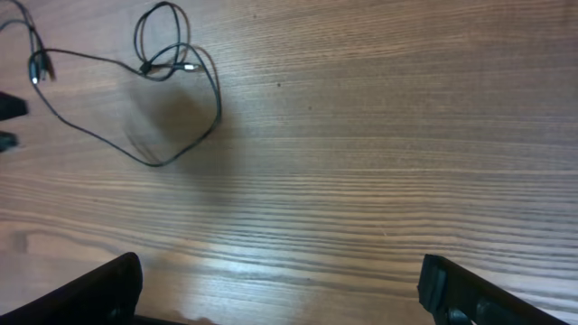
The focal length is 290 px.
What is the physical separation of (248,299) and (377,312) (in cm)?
16.5

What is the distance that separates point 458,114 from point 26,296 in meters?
0.763

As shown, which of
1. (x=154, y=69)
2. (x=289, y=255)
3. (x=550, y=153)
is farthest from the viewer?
(x=154, y=69)

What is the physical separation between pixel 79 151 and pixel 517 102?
0.567 meters

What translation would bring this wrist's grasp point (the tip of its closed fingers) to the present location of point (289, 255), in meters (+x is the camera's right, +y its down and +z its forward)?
(0.004, 0.081, 0.270)

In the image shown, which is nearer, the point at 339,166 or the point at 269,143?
the point at 339,166

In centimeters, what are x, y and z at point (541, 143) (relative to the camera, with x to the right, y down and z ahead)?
(23.8, -1.8, 27.0)

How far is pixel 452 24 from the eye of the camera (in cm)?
27.9

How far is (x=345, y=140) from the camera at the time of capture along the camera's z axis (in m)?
0.325

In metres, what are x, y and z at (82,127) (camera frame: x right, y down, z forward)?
(-0.310, -0.052, 0.442)

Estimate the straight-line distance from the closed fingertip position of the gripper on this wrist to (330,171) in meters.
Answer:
0.246

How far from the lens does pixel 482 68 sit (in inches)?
10.88

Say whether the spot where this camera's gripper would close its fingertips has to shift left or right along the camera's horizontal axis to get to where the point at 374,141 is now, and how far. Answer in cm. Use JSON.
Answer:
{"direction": "right", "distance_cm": 9.5}

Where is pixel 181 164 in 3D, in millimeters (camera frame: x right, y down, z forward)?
(-141, 4, 395)

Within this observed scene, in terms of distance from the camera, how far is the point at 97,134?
1.426ft

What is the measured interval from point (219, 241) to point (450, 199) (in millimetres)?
284

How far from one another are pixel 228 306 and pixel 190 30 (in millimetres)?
370

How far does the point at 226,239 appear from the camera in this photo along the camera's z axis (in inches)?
15.36

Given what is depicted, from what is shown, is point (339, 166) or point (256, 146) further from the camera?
point (256, 146)

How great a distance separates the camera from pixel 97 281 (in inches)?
2.85

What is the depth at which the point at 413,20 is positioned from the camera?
0.947ft

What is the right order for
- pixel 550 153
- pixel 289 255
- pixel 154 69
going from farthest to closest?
pixel 154 69 > pixel 289 255 > pixel 550 153

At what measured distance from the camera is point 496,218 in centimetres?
29.0

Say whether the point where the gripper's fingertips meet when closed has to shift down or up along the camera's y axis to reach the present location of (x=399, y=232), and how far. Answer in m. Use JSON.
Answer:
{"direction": "down", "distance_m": 0.043}

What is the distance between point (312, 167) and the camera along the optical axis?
340mm

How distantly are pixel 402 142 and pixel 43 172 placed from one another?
55.5 centimetres

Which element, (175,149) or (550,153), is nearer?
(550,153)
